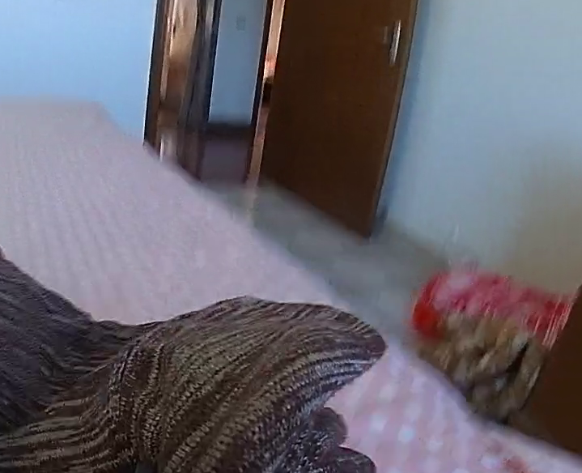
**Question:** whether the wooden door at pixel (349, 36) is farther from the viewer than the surface at (26, 77)
**Answer:** yes

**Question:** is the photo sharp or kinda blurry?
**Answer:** kinda blurry, especially the background

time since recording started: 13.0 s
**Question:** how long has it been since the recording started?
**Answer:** 13.0 s

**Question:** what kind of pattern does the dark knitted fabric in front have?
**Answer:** thin light and dark streaky stripes

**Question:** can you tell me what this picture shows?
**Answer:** a bedroom-like room with a dark knitted item on a pink-covered surface, an open brown door, and a red and tan fabric pile near the wall.

